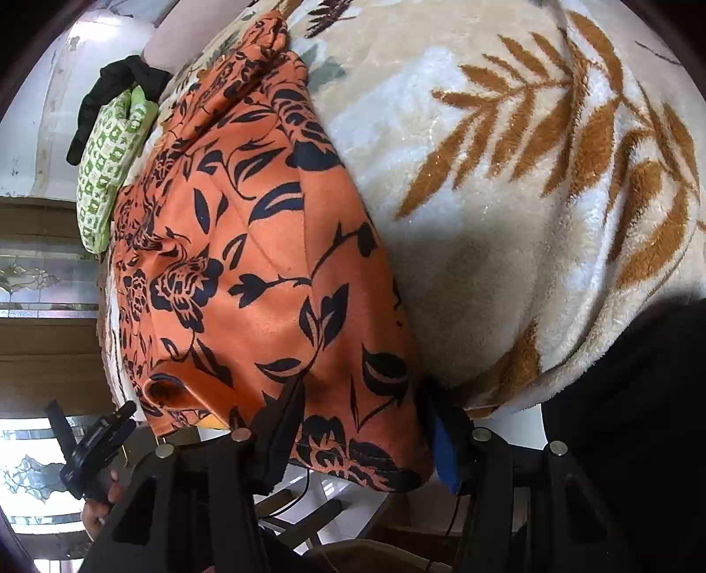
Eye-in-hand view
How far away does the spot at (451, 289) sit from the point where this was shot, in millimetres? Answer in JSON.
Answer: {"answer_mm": 106}
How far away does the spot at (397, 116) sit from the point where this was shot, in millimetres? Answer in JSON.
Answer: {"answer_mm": 101}
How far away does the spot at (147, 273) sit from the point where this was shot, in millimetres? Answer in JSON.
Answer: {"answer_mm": 234}
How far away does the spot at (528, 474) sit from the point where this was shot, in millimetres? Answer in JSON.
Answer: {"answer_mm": 60}
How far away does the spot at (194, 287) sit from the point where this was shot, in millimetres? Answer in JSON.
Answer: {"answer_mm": 144}
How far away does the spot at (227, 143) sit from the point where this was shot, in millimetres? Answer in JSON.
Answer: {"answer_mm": 133}
